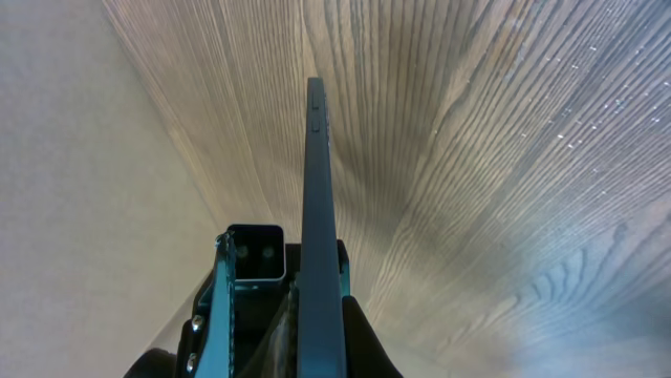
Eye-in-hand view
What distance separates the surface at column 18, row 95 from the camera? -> Estimated at 326 millimetres.
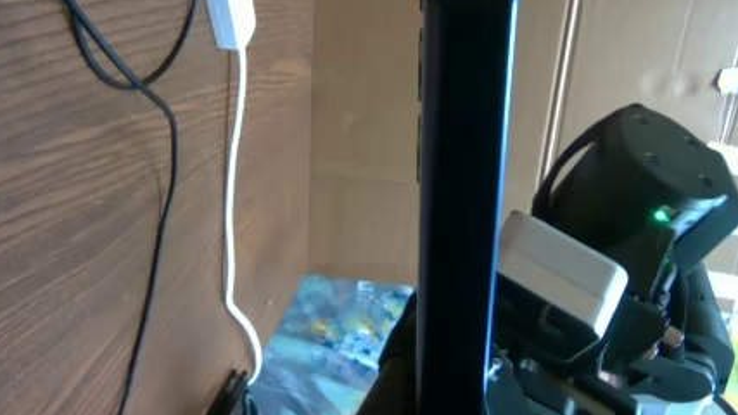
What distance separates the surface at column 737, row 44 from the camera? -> Estimated at 869 millimetres.
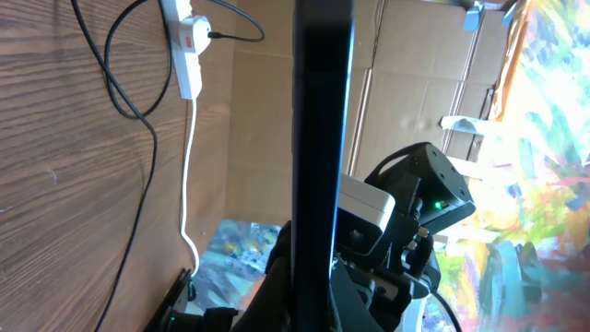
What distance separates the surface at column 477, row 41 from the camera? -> Estimated at 908 millimetres.
